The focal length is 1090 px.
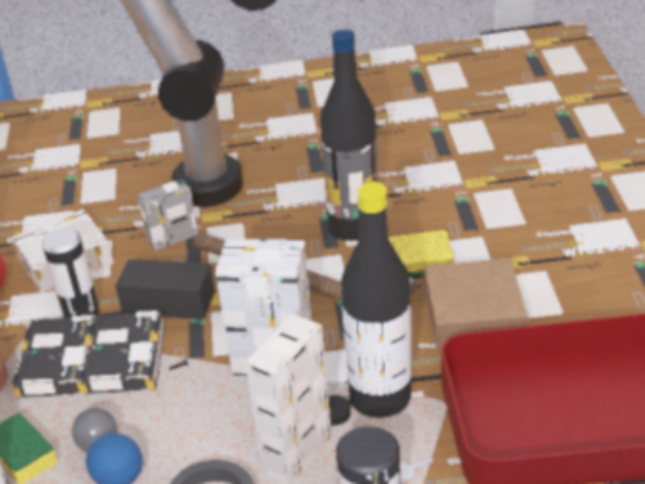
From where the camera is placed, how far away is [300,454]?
1232 mm

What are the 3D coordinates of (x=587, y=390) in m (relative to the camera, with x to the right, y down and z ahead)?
(0.314, 0.178, 1.327)

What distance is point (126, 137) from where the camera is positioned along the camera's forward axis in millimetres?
1886

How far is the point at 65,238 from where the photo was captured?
1.43 metres

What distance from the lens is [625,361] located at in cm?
136.2

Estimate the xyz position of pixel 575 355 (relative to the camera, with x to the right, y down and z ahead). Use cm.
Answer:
(31.1, 14.2, 137.5)

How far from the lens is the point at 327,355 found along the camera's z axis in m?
1.41

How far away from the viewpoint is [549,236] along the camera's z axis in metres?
1.58

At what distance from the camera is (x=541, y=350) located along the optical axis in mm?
1371

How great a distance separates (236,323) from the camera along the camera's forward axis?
1331 millimetres
